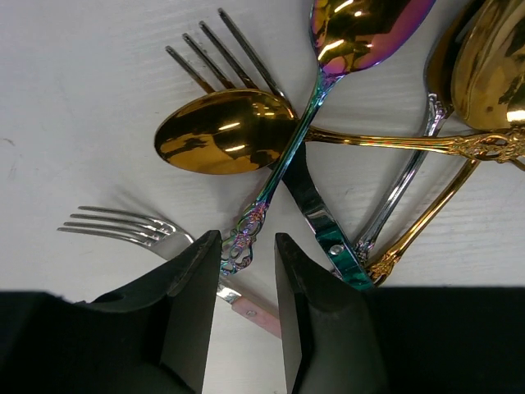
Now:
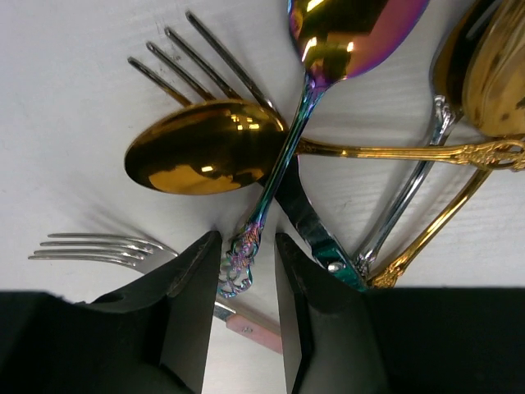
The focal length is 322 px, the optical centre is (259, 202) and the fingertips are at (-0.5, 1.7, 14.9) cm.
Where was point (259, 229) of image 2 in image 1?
[265, 208]
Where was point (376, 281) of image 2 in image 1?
[374, 268]
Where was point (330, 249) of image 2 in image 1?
[333, 232]
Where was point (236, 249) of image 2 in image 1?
[241, 228]
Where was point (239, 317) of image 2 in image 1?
[244, 300]
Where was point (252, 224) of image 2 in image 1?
[258, 203]
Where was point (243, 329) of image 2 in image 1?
[247, 312]
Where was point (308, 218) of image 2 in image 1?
[313, 202]
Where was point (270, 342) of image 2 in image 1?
[272, 327]
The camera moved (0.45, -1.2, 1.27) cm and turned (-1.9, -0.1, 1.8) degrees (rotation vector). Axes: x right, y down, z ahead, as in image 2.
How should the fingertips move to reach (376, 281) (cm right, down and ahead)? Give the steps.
Match in image 1: (374, 268)
Lens distortion: small
With the camera's turn undone = (374, 268) rotated by (1.9, 0.1, -1.8) degrees = (376, 253)
Shift in y = 253 − 281 = -28 px
Pixels from centre = 253 − 202 = 51 px
Depth = (focal length × move down − pixels from centre × move ahead) / shift = (322 × (-1.2) − 51 × 1.27) / (-28) = (-386.4 − 64.77) / (-28) = -451.17 / (-28) = 16.1 cm
Right of the camera = (x − centre x) × depth / focal length = (376 − 259) × 16.1 / 322 = 5.9 cm
Down from the camera = (y − centre y) × depth / focal length = (281 − 202) × 16.1 / 322 = 4.0 cm
Offset = (right, down, depth) − fingertips = (5.9, 4.0, 16.1) − (-0.5, 1.7, 14.9) = (6.4, 2.3, 1.2) cm
Between the fingers? no
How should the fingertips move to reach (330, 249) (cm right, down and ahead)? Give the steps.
Match in image 1: (333, 232)
Lens distortion: small
With the camera's turn undone = (333, 232) rotated by (1.9, 0.1, -1.8) degrees = (334, 219)
Shift in y = 219 − 249 = -30 px
Pixels from centre = 219 − 202 = 17 px
Depth = (focal length × move down − pixels from centre × move ahead) / shift = (322 × (-1.2) − 17 × 1.27) / (-30) = (-386.4 − 21.59) / (-30) = -407.99 / (-30) = 13.6 cm
Right of the camera = (x − centre x) × depth / focal length = (330 − 259) × 13.6 / 322 = 3.0 cm
Down from the camera = (y − centre y) × depth / focal length = (249 − 202) × 13.6 / 322 = 2.0 cm
Offset = (right, down, depth) − fingertips = (3.0, 2.0, 13.6) − (-0.5, 1.7, 14.9) = (3.5, 0.3, -1.3) cm
Between the fingers? maybe
